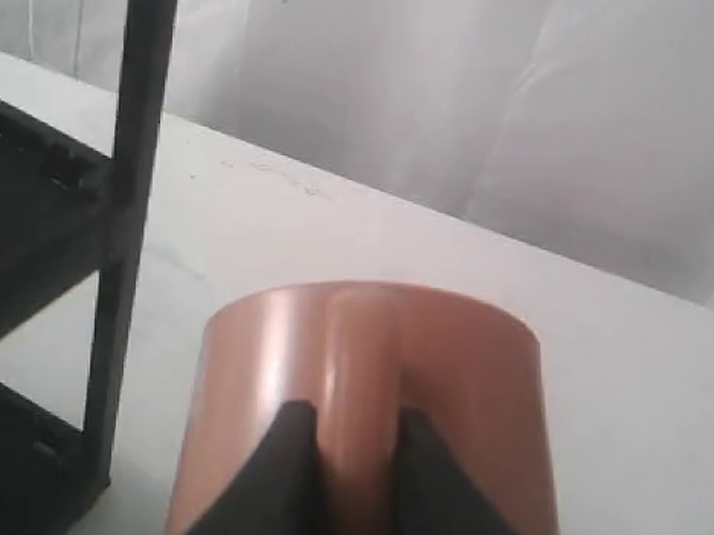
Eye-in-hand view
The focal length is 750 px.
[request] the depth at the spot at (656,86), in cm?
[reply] 60.8
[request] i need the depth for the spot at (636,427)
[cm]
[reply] 49.8
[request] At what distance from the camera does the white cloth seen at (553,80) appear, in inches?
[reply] 24.4
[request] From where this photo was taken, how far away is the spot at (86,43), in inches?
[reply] 27.3
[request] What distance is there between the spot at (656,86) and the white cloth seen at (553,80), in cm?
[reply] 8.1
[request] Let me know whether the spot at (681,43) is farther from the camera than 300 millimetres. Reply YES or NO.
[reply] YES.
